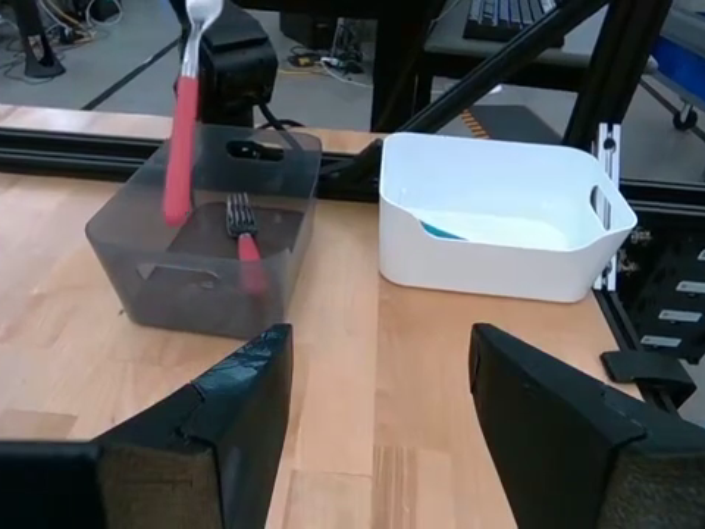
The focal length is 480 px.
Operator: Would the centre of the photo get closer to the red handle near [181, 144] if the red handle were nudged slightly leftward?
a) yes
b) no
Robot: b)
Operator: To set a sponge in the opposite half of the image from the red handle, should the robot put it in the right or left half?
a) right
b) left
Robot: a)
